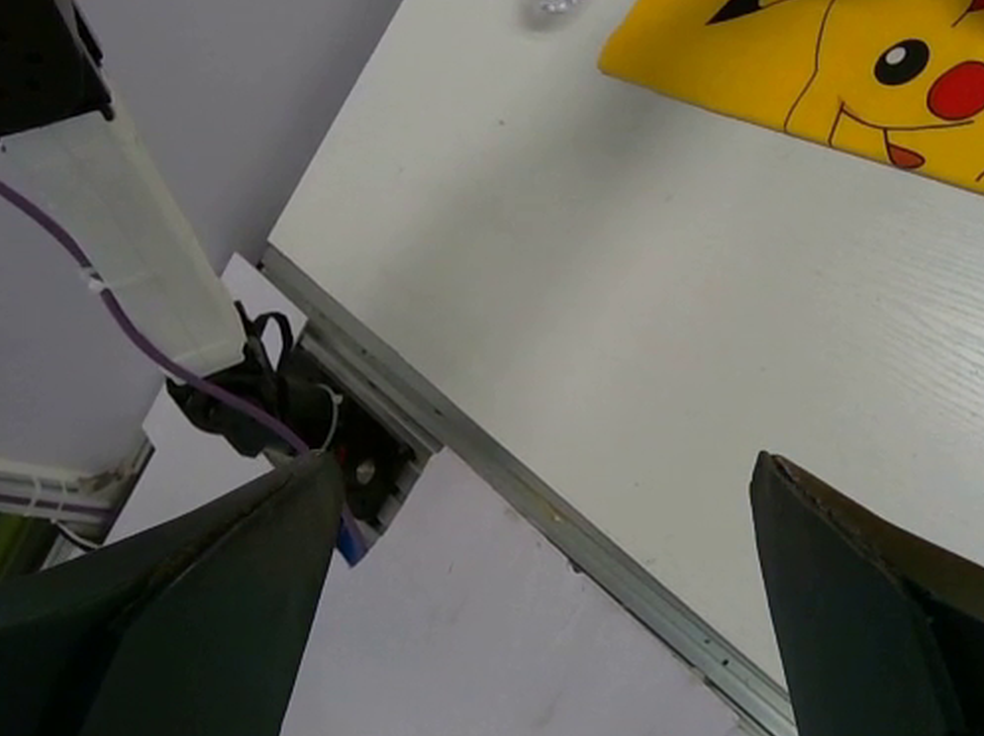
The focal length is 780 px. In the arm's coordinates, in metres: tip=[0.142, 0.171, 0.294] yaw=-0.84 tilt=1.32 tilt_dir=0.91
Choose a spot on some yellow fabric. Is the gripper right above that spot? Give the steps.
Yellow fabric: pixel (852, 24)
Spot straight below the gripper: (912, 600)
Offset right in the image ≈ 0.018 m, after correcting for the viewing angle (in raw pixels, the point is left of the landing spot)
Offset up in the image ≈ 0.338 m
Image right, in the arm's axes = (cos(yaw), sin(yaw)) = (cos(-0.84), sin(-0.84)) = (0.667, -0.745)
Image up, in the arm's axes = (-sin(yaw), cos(yaw)) = (0.745, 0.667)
Move = offset right × image right + offset up × image up = 0.018 × (0.667, -0.745) + 0.338 × (0.745, 0.667) = (0.264, 0.212) m
Goal = tip + move = (0.142, 0.171) + (0.264, 0.212) = (0.406, 0.383) m
Length of the move = √(0.264² + 0.212²) = 0.339 m
Lined up (within 0.02 m)? 0.339 ≥ 0.02, so no
